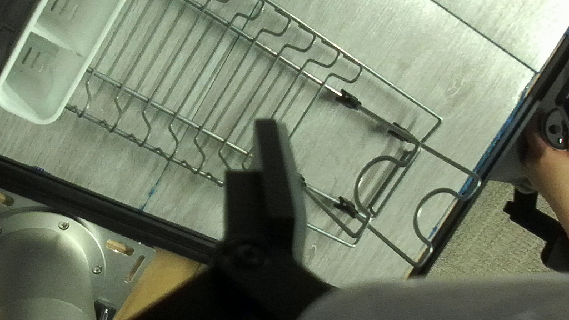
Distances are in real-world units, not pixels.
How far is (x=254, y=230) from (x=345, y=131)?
476mm

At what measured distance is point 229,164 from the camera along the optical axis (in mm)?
551

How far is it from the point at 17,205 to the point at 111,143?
3.85 inches

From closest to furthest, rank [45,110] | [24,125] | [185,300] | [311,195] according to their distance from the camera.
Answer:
[185,300], [45,110], [24,125], [311,195]

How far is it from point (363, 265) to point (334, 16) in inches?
10.36

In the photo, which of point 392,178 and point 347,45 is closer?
point 347,45

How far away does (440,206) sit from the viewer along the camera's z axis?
0.66 metres

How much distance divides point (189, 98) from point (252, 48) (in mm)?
70

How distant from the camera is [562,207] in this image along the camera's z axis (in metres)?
0.69

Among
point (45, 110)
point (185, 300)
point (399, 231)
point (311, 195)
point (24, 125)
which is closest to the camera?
point (185, 300)

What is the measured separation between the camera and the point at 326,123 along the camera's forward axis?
1.879 feet

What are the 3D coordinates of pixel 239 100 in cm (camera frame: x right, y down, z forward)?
(-4.0, -5.3, 53.2)

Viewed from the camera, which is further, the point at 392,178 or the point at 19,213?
the point at 392,178

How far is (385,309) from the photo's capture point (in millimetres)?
80

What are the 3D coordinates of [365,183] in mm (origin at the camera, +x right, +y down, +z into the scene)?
(79, 23, 611)

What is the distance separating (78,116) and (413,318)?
1.483 feet

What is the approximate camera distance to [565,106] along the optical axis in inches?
25.37

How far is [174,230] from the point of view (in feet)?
1.81

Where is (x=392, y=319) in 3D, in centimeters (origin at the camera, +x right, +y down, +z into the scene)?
(1.3, 2.0, 7.8)

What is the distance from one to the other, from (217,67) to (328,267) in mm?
246

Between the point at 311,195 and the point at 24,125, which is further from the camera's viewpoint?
the point at 311,195

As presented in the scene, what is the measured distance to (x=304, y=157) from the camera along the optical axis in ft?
1.89

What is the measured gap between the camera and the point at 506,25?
61.2 centimetres
